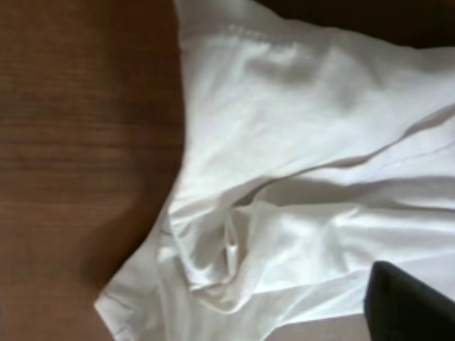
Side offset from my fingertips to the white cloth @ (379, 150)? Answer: Looks like 7.6 centimeters right.
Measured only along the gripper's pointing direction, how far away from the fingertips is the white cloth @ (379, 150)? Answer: About 8.2 centimeters, forward only.
